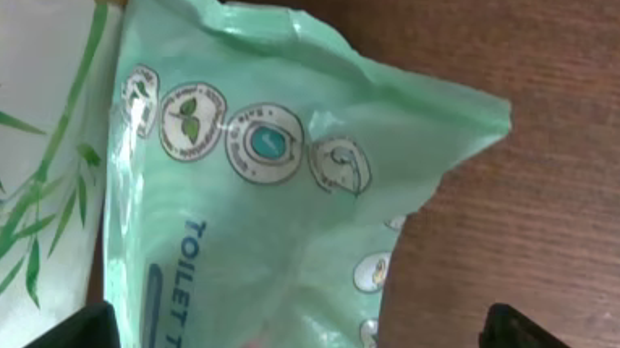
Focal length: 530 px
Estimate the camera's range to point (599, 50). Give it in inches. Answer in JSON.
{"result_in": 4.6}

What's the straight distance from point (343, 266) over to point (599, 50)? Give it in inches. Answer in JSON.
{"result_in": 3.0}

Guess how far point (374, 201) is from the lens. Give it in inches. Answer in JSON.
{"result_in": 3.5}

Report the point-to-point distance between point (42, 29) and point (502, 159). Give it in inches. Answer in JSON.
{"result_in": 4.1}

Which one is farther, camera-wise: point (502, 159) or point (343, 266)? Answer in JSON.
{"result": "point (502, 159)"}

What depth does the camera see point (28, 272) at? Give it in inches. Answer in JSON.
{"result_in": 4.6}

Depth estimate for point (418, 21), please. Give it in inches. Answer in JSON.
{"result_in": 4.8}

